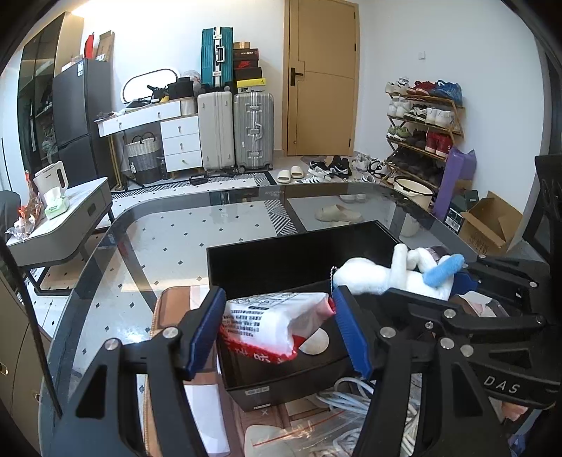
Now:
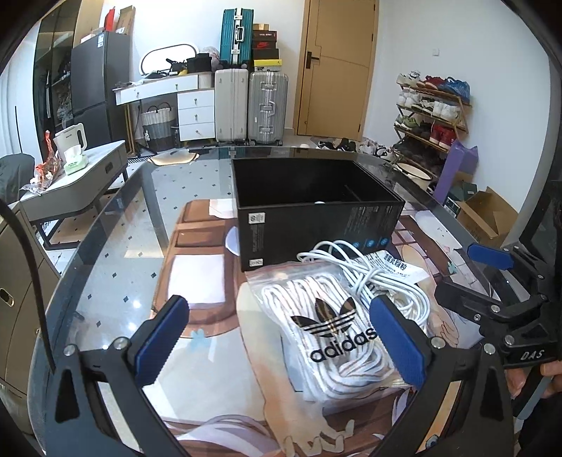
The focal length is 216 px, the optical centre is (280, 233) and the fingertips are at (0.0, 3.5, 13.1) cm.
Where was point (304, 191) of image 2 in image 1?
[304, 270]
